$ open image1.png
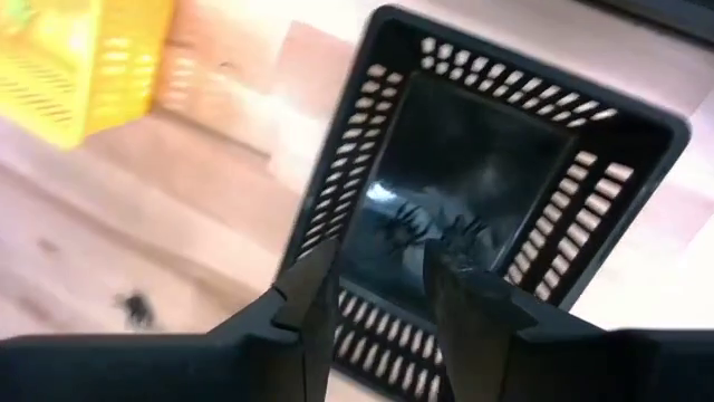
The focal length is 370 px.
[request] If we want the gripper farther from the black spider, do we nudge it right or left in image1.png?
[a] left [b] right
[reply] [b]
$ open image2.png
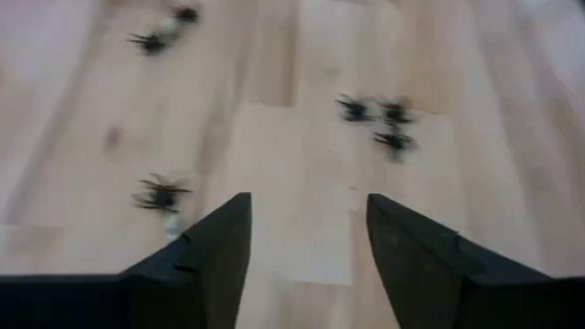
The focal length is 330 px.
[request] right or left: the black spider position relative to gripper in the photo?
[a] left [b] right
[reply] [a]
